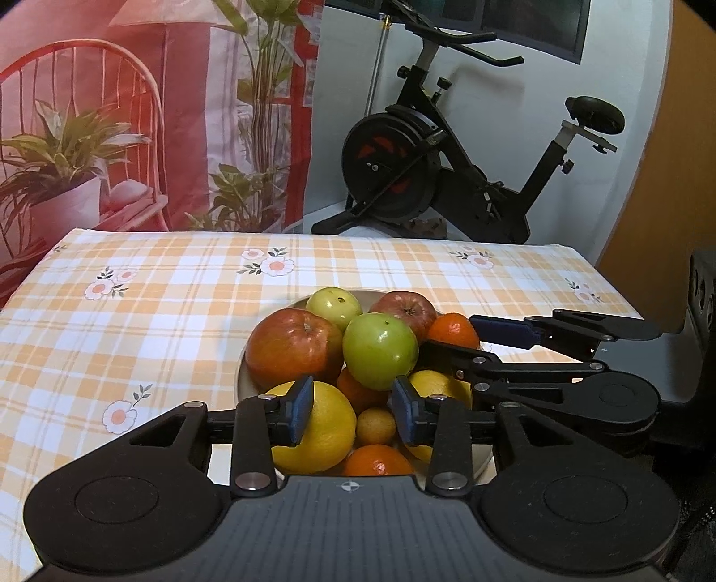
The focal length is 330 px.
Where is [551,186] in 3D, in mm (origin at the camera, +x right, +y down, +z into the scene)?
(830, -482, 1142)

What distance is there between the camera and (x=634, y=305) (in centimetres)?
63.7

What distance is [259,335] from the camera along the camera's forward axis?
0.214m

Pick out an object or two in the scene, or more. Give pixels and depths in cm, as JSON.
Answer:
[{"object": "desk", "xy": [188, 287], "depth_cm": 32.3}, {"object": "black exercise bike", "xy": [452, 170], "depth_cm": 116.9}, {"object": "bowl", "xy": [244, 381], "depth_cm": 21.8}]

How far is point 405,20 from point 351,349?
1.227 m

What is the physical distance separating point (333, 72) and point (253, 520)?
152.8cm

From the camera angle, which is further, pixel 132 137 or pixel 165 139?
pixel 165 139

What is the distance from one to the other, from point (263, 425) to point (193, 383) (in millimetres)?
183

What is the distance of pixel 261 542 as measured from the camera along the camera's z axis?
4.4 cm

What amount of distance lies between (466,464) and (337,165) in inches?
63.45

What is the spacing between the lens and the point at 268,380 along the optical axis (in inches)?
8.16

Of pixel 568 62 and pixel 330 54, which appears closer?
pixel 568 62

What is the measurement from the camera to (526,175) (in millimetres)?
1178

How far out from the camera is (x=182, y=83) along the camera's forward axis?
0.475 metres

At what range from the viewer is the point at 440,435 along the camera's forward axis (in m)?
0.080

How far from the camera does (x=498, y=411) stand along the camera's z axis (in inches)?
3.64

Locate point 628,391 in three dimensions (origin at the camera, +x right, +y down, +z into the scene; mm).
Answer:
(127, 40, 110)
